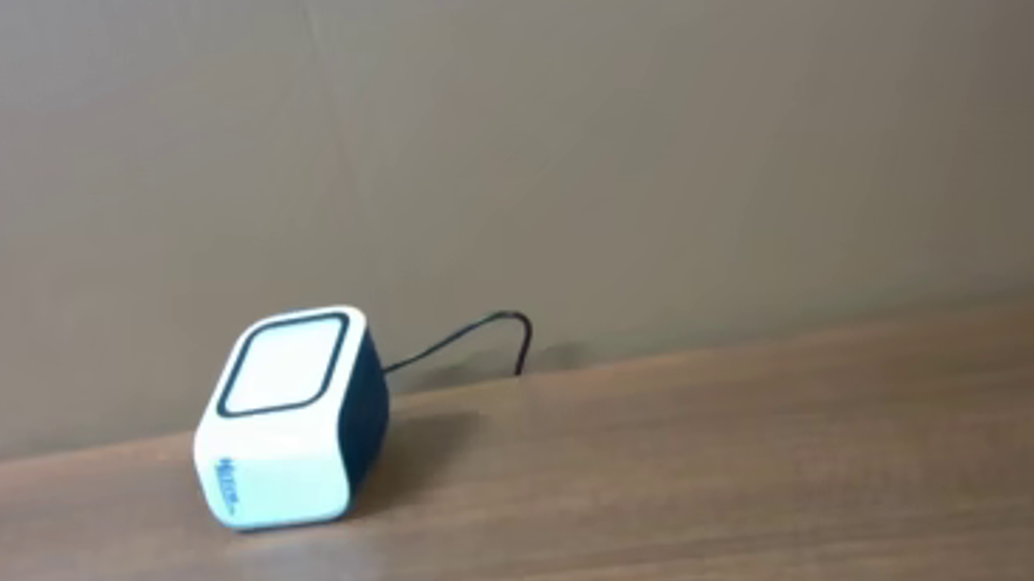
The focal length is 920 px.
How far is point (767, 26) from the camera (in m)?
0.55
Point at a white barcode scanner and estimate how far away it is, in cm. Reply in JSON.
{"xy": [291, 427], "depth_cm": 50.4}
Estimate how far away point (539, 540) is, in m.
0.46
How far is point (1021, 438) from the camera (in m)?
0.45
